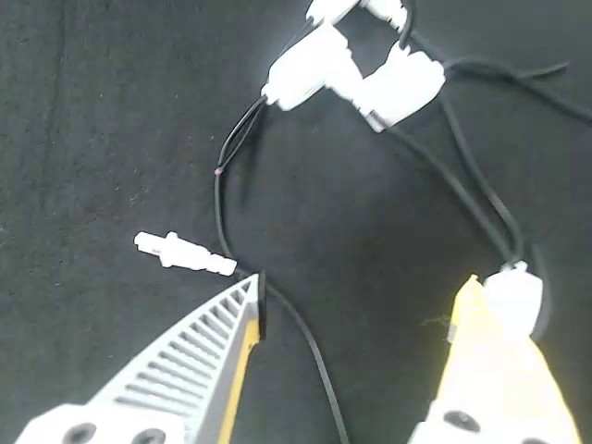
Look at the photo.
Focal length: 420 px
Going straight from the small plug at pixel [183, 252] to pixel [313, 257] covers 7.5 cm.
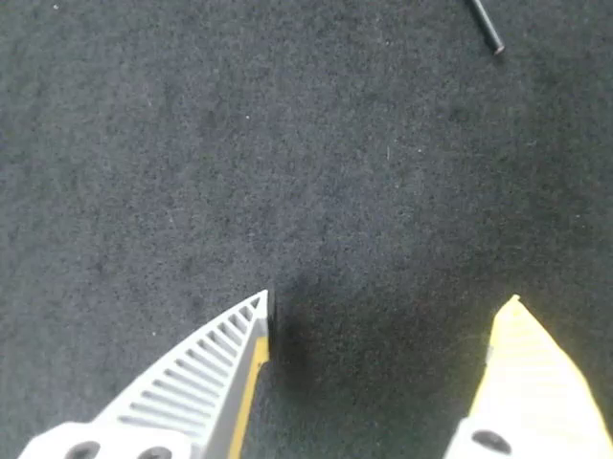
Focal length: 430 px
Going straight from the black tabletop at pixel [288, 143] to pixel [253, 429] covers 8.8 cm.
